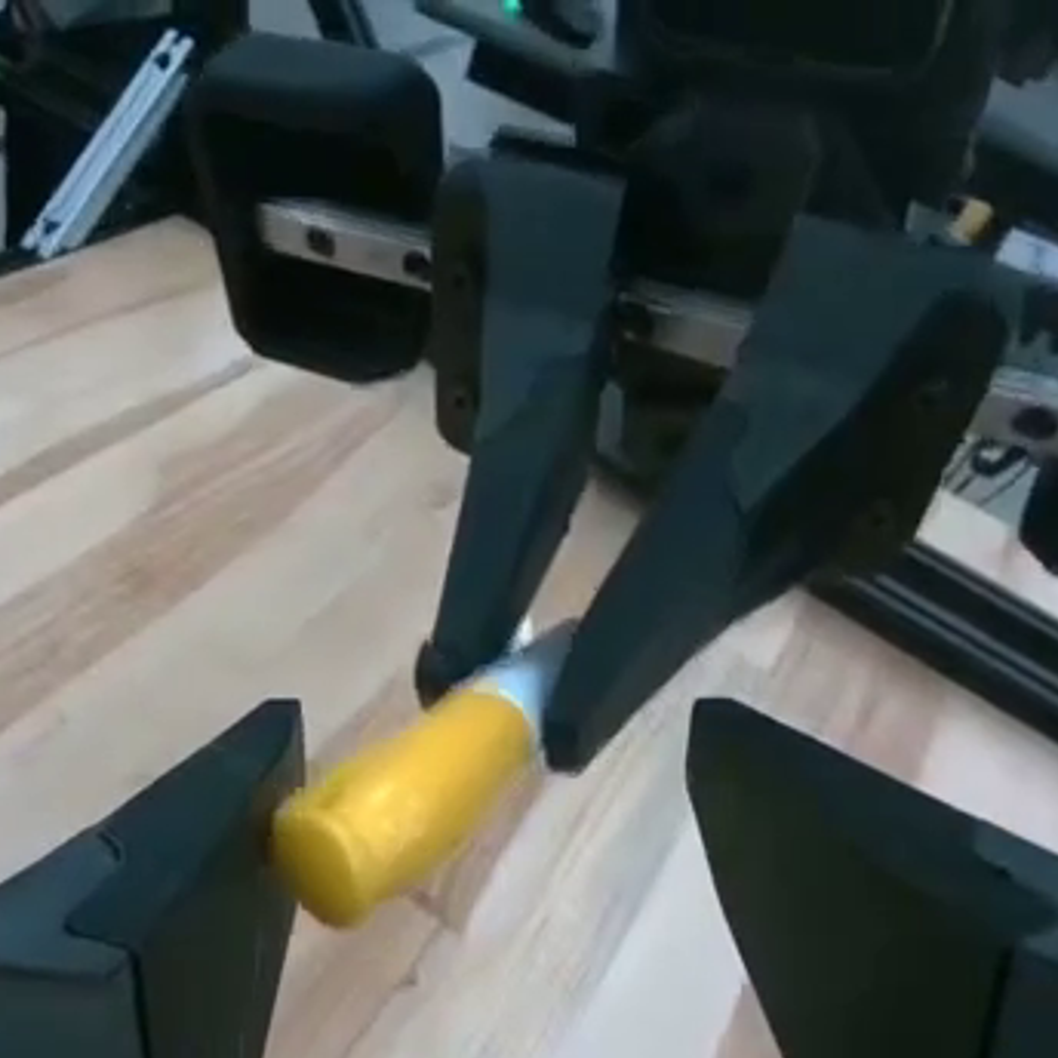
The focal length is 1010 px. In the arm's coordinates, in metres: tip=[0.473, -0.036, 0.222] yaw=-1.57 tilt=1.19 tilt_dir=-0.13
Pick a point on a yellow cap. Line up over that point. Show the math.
Yellow cap: pixel (382, 819)
Where the gripper would land: (499, 726)
Offset right in the image ≈ -0.014 m
Offset up in the image ≈ -0.018 m
Image right, in the arm's axes = (cos(yaw), sin(yaw)) = (cos(-1.57), sin(-1.57)) = (0.001, -1.000)
Image up, in the arm's axes = (-sin(yaw), cos(yaw)) = (1.000, 0.001)
Move = offset right × image right + offset up × image up = -0.014 × (0.001, -1.000) + (-0.018) × (1.000, 0.001) = (-0.018, 0.014) m
Goal = tip + move = (0.473, -0.036) + (-0.018, 0.014) = (0.455, -0.022) m
Distance to move = √((-0.018)² + 0.014²) = 0.023 m
Lined up to begin with (within 0.02 m)? 0.023 ≥ 0.02, so no
